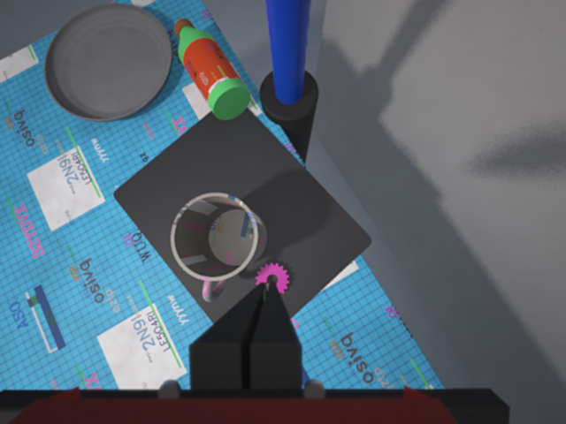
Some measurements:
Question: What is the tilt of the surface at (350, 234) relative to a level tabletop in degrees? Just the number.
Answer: 0

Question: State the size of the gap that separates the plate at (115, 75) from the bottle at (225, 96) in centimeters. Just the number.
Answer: 1.7

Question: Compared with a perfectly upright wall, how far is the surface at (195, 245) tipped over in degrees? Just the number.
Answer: 0

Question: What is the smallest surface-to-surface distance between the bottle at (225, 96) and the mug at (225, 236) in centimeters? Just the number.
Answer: 13.3

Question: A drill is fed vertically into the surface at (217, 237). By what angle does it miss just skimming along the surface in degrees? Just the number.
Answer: 90

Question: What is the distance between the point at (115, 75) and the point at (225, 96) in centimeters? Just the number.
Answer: 22.1

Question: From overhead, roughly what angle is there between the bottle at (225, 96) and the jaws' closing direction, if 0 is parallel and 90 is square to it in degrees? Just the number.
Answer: 58

